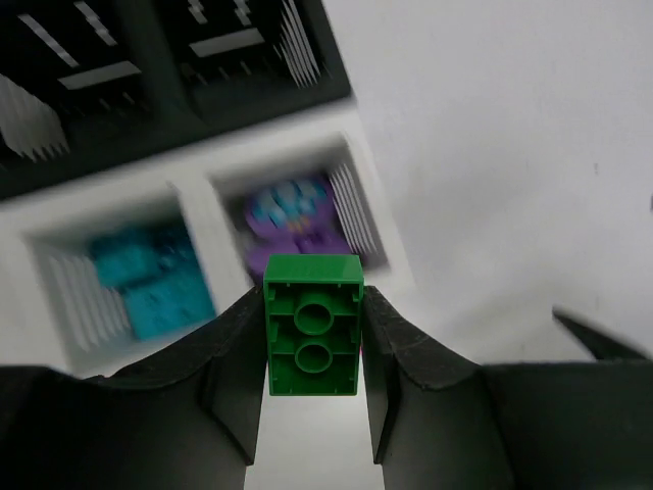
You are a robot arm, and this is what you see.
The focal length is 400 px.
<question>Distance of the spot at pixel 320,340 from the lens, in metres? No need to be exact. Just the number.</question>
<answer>0.14</answer>
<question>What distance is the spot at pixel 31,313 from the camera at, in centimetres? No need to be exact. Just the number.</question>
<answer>19</answer>
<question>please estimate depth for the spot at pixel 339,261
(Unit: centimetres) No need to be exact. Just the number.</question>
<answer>14</answer>
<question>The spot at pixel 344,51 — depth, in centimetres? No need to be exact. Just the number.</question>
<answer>35</answer>
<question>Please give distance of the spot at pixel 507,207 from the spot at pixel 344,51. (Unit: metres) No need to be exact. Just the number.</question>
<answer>0.20</answer>
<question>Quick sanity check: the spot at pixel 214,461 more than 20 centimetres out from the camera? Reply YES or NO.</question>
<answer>NO</answer>
